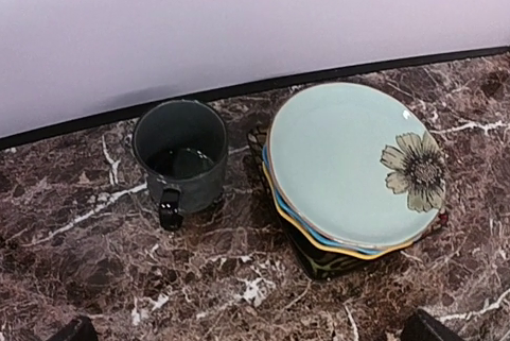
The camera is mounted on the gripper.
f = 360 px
<question>If I crop the image to keep only what lies left of the gripper, will the dark grey mug still be in the crop?
a. yes
b. no</question>
<answer>a</answer>
<question>After mirroring the image top-to-bottom, on which side of the gripper, left or right, would the dark grey mug sit?
a. right
b. left</question>
<answer>b</answer>
<question>Does a rightward nudge carry the pale teal plate at column 356, row 165 away from the centre or toward the centre of the image?
a. toward the centre
b. away from the centre</question>
<answer>b</answer>
